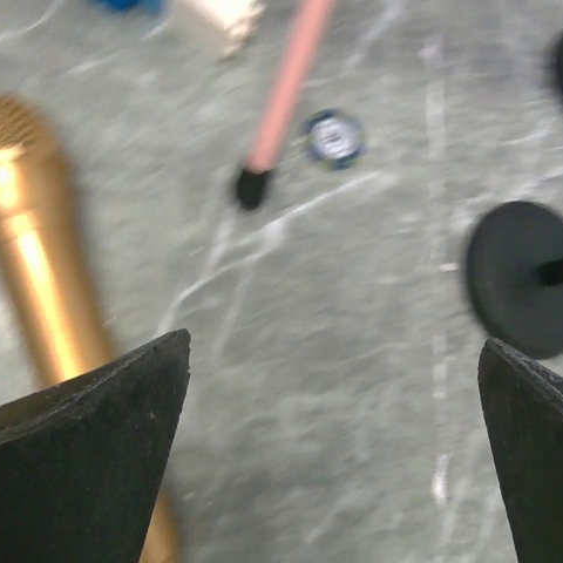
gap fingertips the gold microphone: 0.164 meters
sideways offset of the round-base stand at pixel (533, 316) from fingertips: right 0.127 meters
